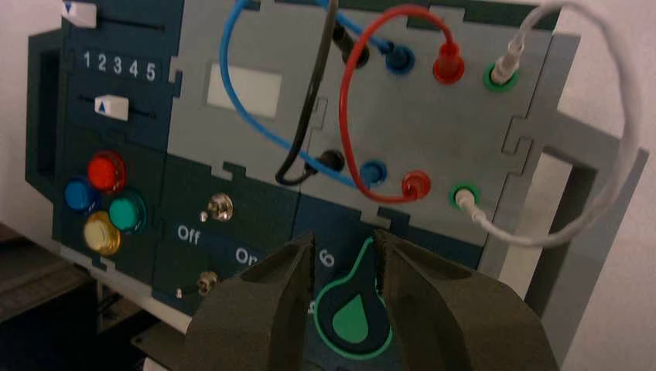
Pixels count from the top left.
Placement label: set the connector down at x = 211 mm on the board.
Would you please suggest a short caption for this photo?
Gripper over a colorful task board

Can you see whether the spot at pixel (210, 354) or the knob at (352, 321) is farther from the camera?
the knob at (352, 321)

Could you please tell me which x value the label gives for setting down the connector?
211 mm

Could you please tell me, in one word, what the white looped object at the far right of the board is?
Cable

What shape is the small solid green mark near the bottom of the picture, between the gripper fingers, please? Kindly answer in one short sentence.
It is shaped like a teardrop.

